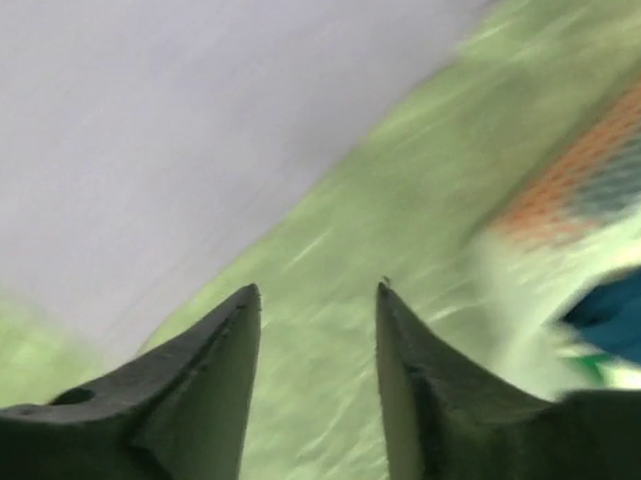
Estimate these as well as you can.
Of the two, the spot at pixel <413, 66> and the spot at pixel <430, 397>, which one is farther back? The spot at pixel <413, 66>
How far away does the spot at pixel <255, 225> sit from the point where this was shot? Roughly is fine. 29 centimeters
From this vantage point, how far off is the spot at pixel <258, 427>? Roughly is fine. 37 centimeters
Is the spot at pixel <137, 128> more than 50 centimeters from where the picture was taken? Yes or no? No
